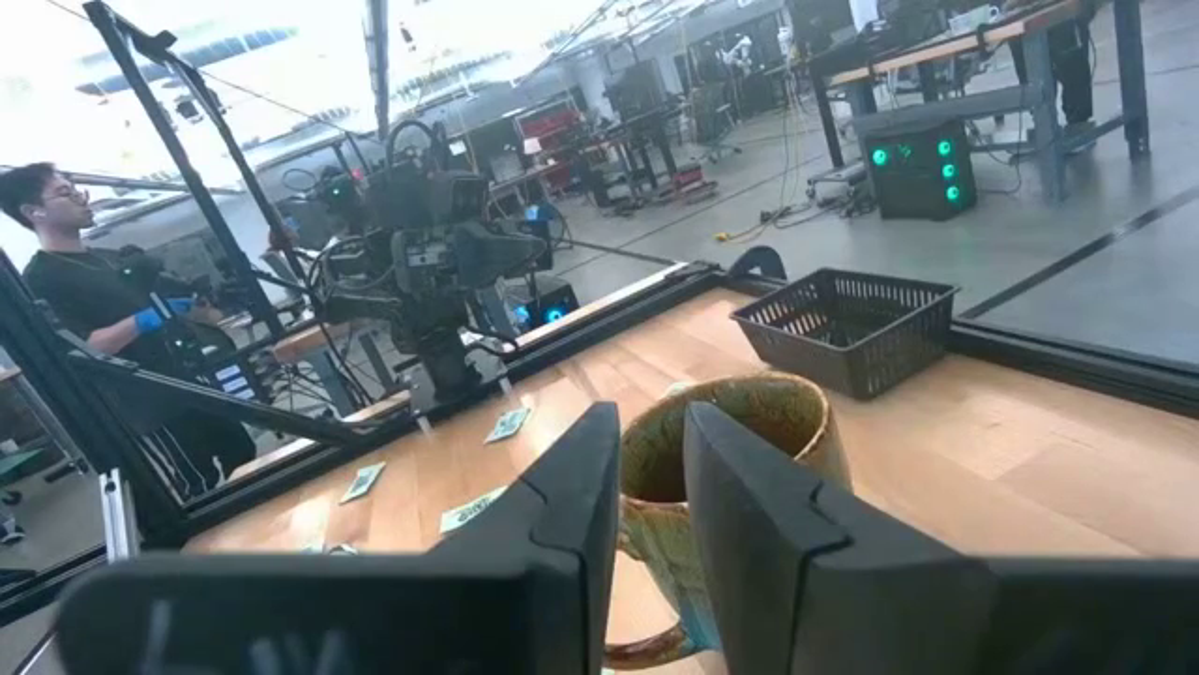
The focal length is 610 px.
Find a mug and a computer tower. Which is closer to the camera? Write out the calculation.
Mug: pixel (772, 402), depth ~ 29.2 cm
Computer tower: pixel (918, 156), depth ~ 330.6 cm
Comparison: 29.2 < 330.6
Closer: mug
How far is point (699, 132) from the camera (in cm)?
477.5
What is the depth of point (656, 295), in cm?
82.7
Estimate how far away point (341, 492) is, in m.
0.66
